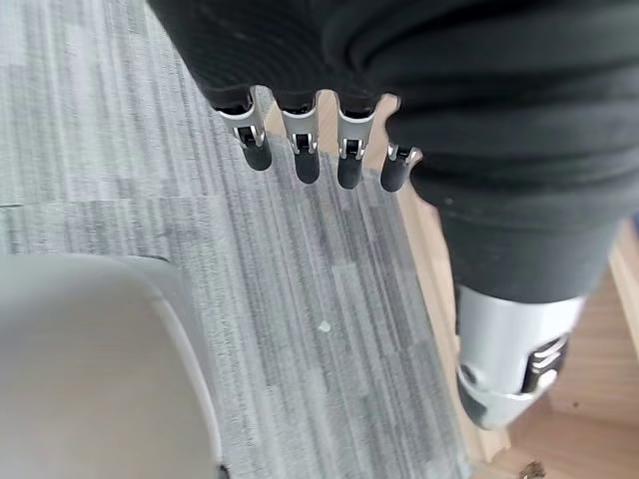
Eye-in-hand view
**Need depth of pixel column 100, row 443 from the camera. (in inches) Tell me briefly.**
That's 5.6 inches.

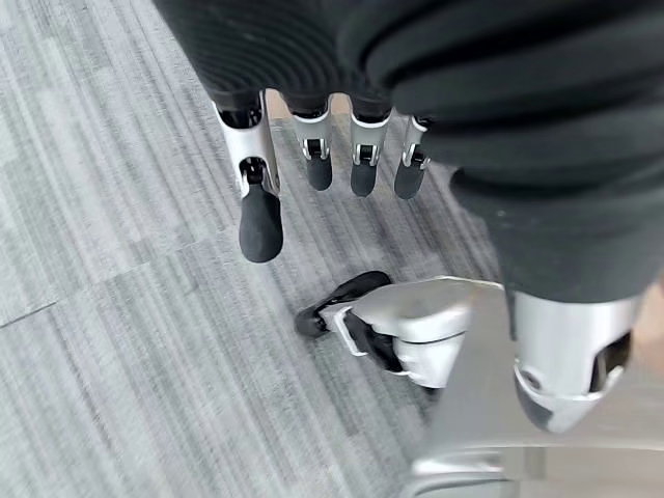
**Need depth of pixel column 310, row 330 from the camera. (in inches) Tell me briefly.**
That's 21.2 inches.

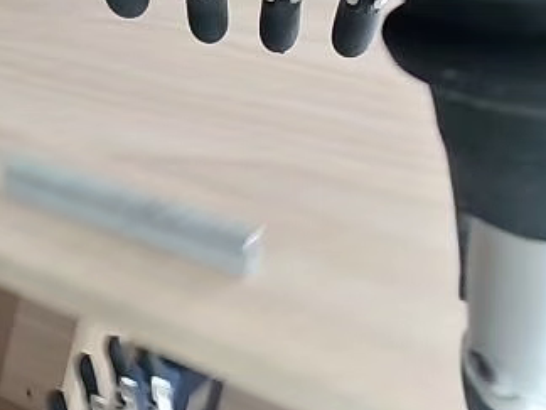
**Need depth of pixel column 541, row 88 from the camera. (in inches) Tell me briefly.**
That's 2.2 inches.

